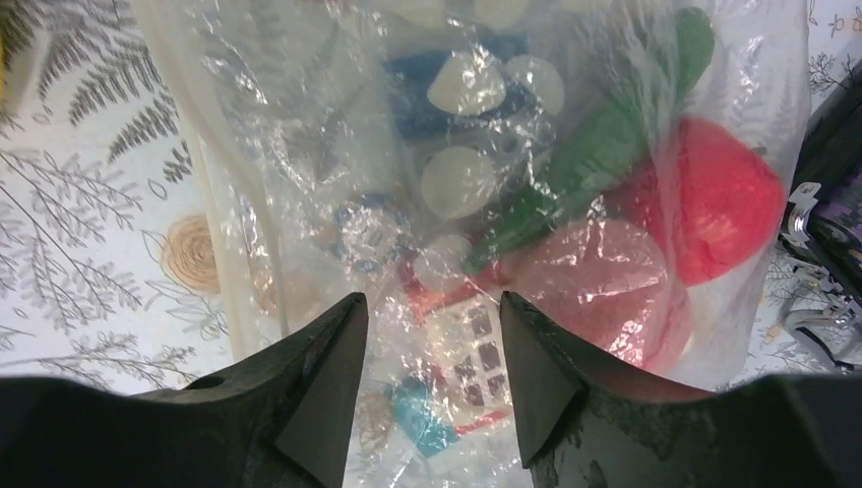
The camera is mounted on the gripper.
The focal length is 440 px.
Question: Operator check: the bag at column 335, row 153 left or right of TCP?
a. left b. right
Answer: a. left

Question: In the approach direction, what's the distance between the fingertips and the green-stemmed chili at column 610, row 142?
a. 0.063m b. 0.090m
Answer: a. 0.063m

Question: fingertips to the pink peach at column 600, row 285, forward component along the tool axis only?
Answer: 0.016m

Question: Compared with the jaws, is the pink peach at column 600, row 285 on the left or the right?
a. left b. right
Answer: b. right

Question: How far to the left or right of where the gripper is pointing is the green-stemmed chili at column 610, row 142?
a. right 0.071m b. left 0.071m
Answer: a. right 0.071m

